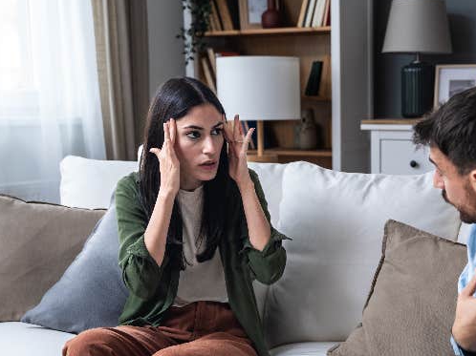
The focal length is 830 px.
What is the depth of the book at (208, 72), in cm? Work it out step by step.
Edge pixels: (206, 55), (214, 91)
True size ≈ 19.5 cm
Apparent size = √((214 − 206)² + (91 − 55)²) = 37 px
Distance from the camera = focal length × true size ÷ apparent size = 830 × 19.5 ÷ 37 = 437.4 cm
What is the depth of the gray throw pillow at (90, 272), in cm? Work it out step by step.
Edge pixels: (113, 201), (23, 322)
True size ≈ 40.4 cm
Apparent size = √((113 − 23)² + (322 − 201)²) = 151 px
Distance from the camera = focal length × true size ÷ apparent size = 830 × 40.4 ÷ 151 = 222.1 cm
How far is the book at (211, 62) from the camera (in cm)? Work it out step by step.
Edge pixels: (208, 48), (214, 77)
True size ≈ 15.9 cm
Apparent size = √((214 − 208)² + (77 − 48)²) = 30 px
Distance from the camera = focal length × true size ÷ apparent size = 830 × 15.9 ÷ 30 = 439.9 cm
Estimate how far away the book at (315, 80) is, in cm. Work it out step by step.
Edge pixels: (317, 60), (311, 96)
True size ≈ 19.3 cm
Apparent size = √((317 − 311)² + (96 − 60)²) = 36 px
Distance from the camera = focal length × true size ÷ apparent size = 830 × 19.3 ÷ 36 = 445.0 cm
